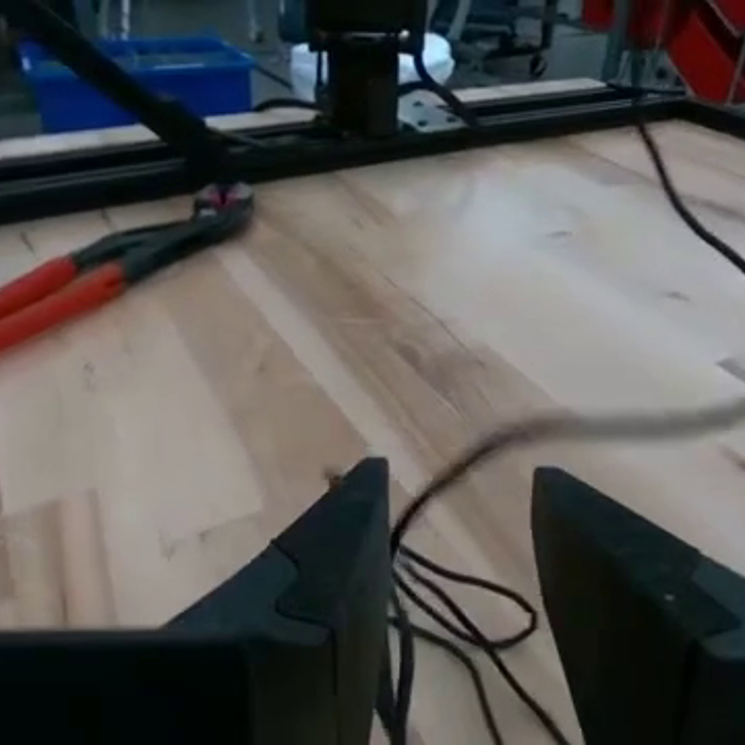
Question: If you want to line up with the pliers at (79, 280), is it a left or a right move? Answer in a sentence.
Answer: Compared with the jaws, the pliers at (79, 280) is off to the left.

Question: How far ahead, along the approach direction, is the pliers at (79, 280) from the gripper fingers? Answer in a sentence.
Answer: The remaining forward travel before the fingers are even with the pliers at (79, 280) is 0.269 m.

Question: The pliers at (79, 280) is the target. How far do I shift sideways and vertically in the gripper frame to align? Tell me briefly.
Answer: The gripper should go 0.190 m left and 0.025 m down.

